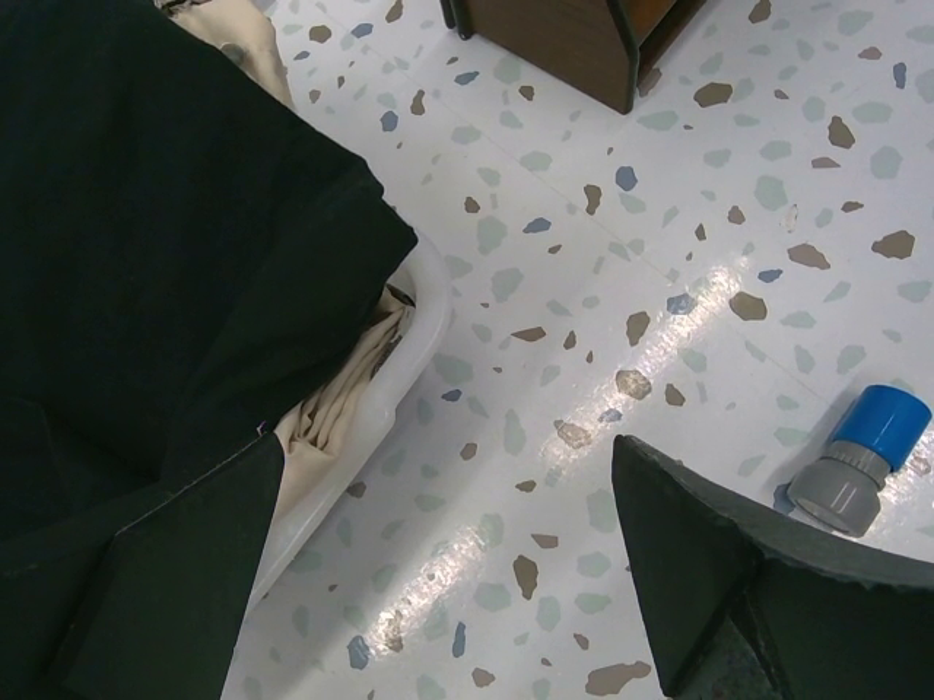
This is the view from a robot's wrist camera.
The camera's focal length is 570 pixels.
- depth reading for the white tray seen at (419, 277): 22 centimetres
- lateral move to align with the black cloth seen at (199, 251): left: 9 centimetres
- forward TCP travel left to the black cloth seen at (199, 251): 9 centimetres
- required lateral move for the white tray: left
